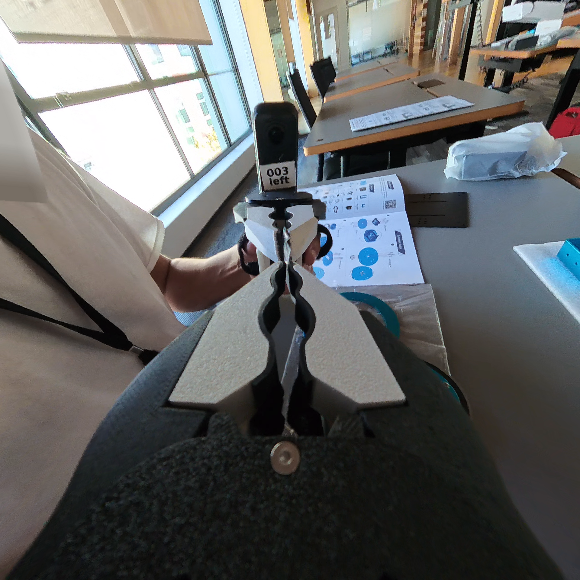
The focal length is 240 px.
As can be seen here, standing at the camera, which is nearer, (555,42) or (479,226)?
(479,226)

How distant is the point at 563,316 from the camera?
261mm

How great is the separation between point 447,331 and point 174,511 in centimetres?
31.2

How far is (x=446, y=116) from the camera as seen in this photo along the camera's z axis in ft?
2.879

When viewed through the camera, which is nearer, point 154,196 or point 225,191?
point 154,196

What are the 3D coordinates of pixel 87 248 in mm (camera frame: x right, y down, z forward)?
(-237, -48, 285)

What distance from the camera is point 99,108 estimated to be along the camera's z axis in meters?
1.808

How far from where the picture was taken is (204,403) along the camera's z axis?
0.209 feet

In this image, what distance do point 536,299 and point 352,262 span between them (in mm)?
229

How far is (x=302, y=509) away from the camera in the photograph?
4.3 centimetres

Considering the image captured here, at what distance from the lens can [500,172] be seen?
0.475 m

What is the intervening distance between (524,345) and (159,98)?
10.661 ft

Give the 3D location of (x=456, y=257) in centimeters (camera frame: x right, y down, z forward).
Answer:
(24.9, -4.8, 36.3)

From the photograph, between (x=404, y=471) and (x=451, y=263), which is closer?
(x=404, y=471)

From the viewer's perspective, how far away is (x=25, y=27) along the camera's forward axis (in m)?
1.220

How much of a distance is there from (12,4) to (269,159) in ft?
6.680

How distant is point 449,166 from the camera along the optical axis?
1.714 feet
